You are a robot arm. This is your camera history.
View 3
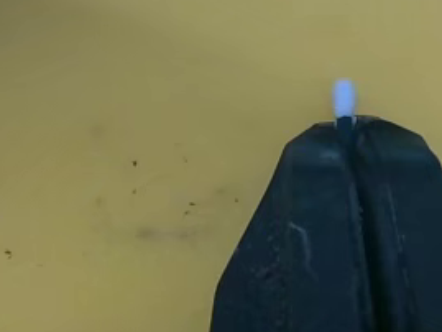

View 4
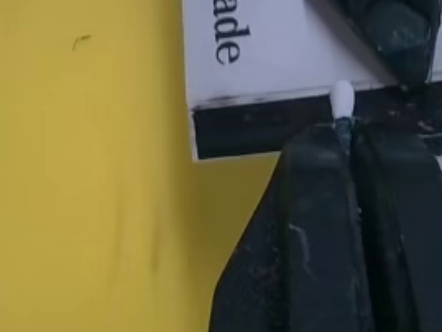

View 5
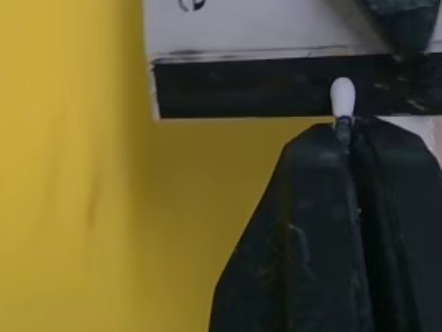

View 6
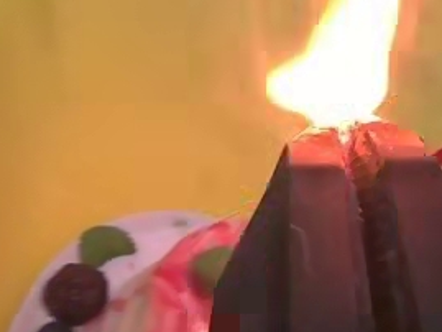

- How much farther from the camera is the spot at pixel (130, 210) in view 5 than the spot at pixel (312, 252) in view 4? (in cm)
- 11.5 cm.
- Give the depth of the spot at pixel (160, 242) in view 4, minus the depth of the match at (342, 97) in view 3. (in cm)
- 9.7 cm.
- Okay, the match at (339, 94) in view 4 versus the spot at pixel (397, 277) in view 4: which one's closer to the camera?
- The spot at pixel (397, 277) in view 4.
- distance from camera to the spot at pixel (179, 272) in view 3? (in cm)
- 9.6 cm.
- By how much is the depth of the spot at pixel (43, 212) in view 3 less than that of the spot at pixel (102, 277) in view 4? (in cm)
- 9.8 cm.
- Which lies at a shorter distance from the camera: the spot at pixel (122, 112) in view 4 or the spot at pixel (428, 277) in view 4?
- The spot at pixel (428, 277) in view 4.
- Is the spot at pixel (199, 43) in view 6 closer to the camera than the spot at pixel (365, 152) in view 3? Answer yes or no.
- No.
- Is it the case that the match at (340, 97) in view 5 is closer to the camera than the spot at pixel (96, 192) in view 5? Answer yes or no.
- Yes.
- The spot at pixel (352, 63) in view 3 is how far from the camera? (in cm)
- 11.6 cm.
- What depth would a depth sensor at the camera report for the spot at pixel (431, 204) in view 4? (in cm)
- 7.1 cm.
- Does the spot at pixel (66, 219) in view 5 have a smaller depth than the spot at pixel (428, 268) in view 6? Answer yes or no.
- No.
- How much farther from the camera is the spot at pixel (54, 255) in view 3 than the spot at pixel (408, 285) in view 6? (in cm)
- 3.3 cm.
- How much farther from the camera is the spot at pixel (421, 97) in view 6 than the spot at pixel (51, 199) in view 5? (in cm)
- 21.5 cm.
